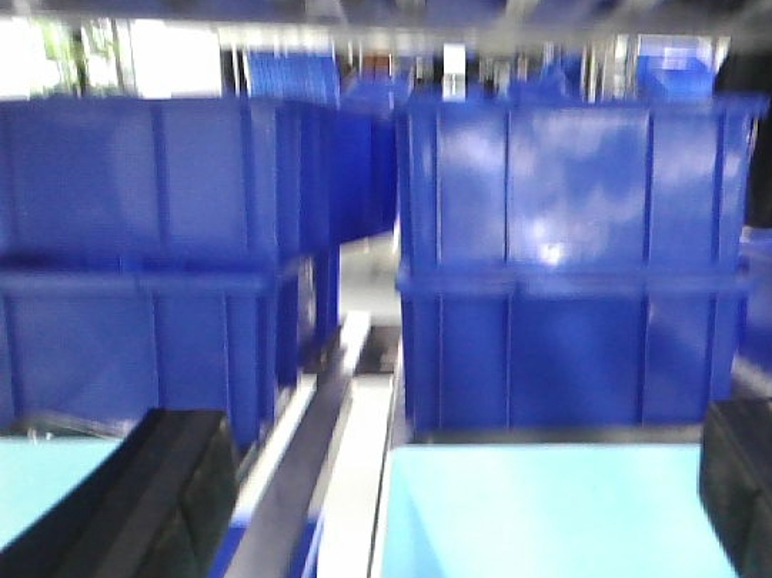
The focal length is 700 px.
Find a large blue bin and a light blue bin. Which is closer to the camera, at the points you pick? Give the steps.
Large blue bin: pixel (620, 186), depth ≈ 66.8 cm
Light blue bin: pixel (505, 533), depth ≈ 43.3 cm
Depths: 43.3 < 66.8
Answer: light blue bin
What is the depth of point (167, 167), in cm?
67.6
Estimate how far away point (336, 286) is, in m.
0.938
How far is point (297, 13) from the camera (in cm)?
88.9
